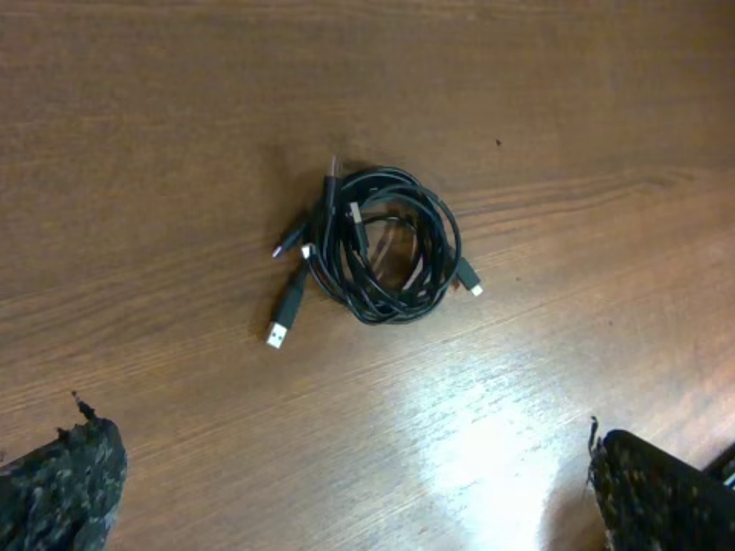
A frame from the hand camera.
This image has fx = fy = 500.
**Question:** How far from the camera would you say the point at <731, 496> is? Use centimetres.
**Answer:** about 6.8 cm

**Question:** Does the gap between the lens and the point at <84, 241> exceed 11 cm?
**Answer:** yes

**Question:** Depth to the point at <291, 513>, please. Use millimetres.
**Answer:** about 306 mm

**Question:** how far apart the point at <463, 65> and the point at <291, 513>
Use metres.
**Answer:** about 0.342 m

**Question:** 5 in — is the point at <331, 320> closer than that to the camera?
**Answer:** no

